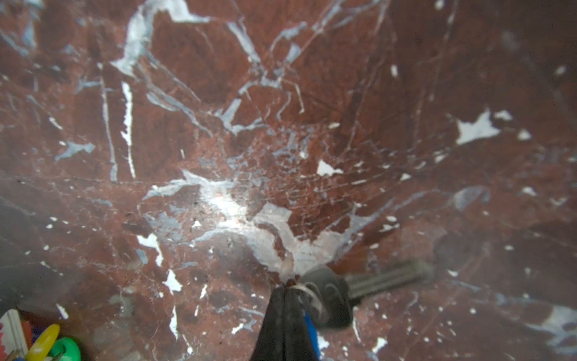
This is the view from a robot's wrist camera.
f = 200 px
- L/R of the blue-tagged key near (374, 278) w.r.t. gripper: Right.
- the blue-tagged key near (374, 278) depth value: 0.090 m.
